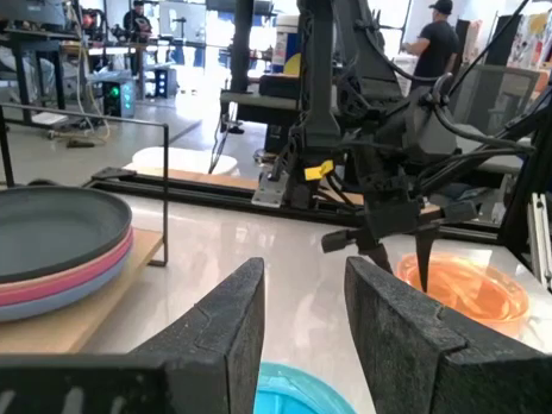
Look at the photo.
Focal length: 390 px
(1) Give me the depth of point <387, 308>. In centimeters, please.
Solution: Looks like 8 centimeters.
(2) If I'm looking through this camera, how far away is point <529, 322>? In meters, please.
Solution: Around 0.46 meters.
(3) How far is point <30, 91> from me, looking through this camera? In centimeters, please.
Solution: Point <30, 91> sits about 357 centimeters away.
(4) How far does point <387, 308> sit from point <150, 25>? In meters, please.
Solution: That's roughly 5.11 meters.
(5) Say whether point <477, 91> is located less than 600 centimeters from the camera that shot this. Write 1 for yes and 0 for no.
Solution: 1
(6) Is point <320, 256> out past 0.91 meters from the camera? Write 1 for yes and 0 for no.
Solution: 0
